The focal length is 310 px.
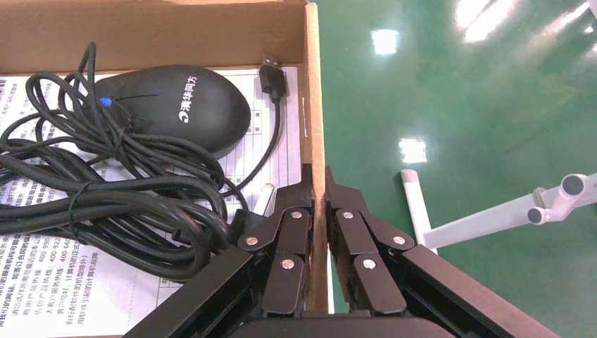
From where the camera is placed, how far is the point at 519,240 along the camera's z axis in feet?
3.605

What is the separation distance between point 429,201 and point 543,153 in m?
0.626

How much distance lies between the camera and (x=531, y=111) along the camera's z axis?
1.321m

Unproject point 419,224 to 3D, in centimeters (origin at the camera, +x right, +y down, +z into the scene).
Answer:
(37.7, 16.6, 96.7)

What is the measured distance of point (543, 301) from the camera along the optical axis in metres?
1.039

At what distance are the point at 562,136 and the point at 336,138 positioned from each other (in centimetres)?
104.8

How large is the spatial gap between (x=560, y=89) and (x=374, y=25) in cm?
94.3

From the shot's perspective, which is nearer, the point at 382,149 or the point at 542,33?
the point at 382,149

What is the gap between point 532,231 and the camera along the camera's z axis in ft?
3.697

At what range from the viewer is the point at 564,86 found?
4.684ft

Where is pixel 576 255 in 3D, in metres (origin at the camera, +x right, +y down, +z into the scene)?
(1.033, 0.312, 1.137)

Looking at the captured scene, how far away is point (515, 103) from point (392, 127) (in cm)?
64.2

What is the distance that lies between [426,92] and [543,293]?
2.712 feet

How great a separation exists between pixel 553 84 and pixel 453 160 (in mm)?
771

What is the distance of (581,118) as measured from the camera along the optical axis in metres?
1.383

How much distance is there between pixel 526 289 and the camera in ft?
3.410

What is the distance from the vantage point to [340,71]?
113.4 cm

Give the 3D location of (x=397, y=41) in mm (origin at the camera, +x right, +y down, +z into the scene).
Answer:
(400, -541, 1259)

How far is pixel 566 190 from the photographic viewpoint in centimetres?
51.4
